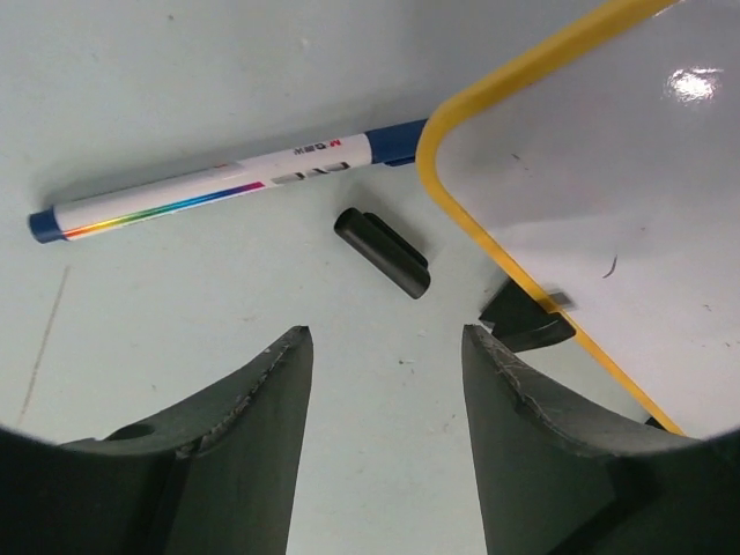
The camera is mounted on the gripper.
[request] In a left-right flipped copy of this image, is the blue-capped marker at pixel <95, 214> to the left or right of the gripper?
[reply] right
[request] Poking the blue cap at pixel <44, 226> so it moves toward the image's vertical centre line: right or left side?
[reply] left
